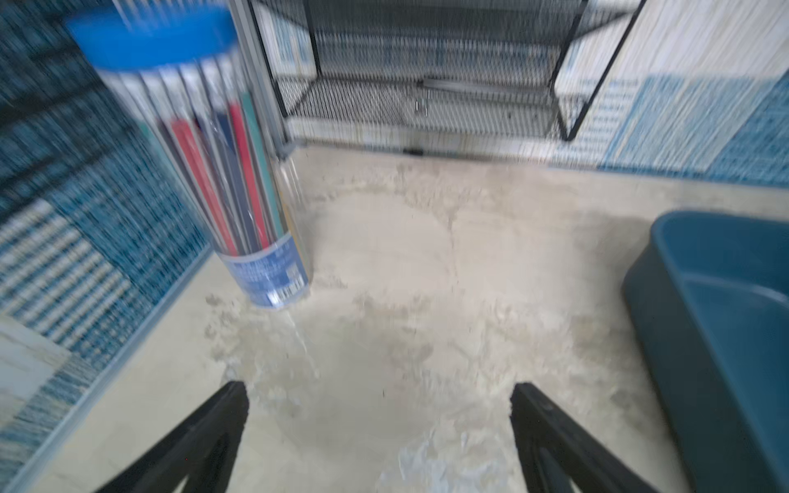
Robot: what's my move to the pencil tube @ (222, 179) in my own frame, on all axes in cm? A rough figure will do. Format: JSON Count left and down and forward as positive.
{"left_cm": 9, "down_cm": -5, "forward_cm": 9}
